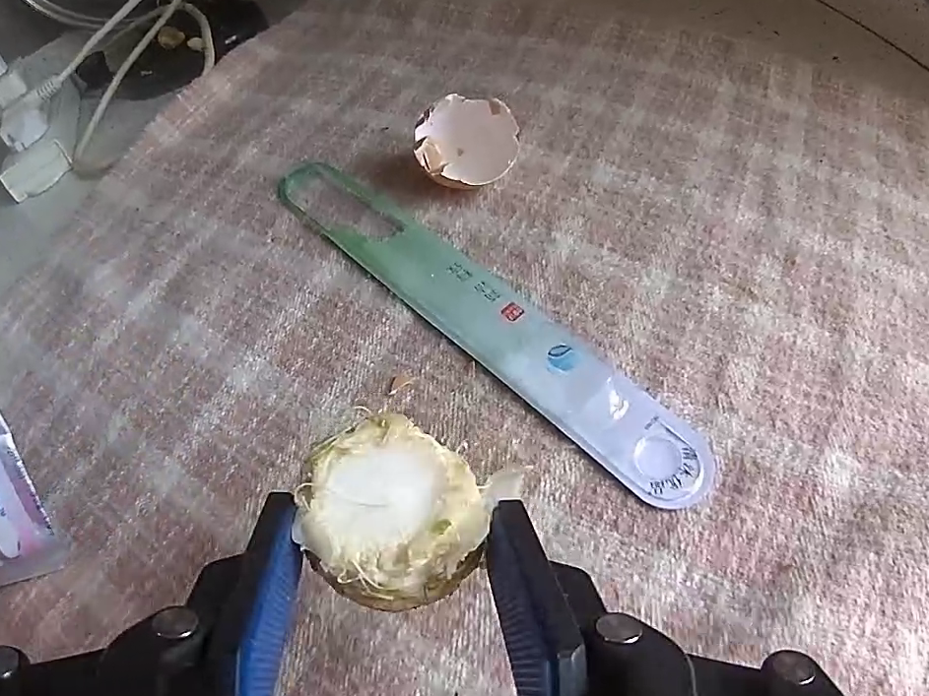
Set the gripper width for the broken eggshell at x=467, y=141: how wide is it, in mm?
approximately 43 mm
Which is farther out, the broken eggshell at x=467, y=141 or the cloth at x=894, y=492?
the broken eggshell
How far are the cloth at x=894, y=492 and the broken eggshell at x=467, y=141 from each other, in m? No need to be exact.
approximately 0.20 m
